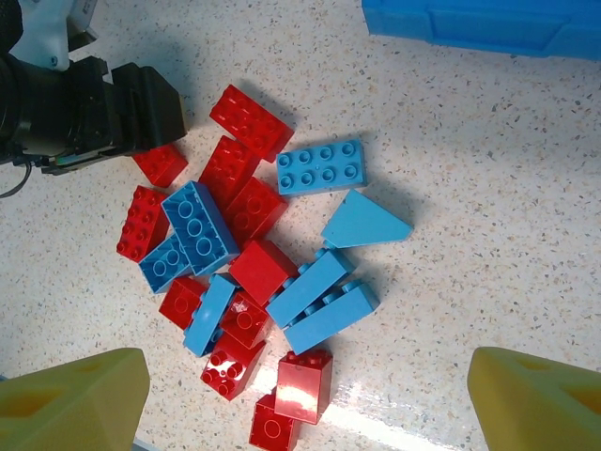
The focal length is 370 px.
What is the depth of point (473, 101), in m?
0.252
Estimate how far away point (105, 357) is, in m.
0.083
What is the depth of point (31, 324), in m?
0.383
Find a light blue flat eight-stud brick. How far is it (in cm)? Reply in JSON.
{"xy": [321, 166], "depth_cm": 26.7}
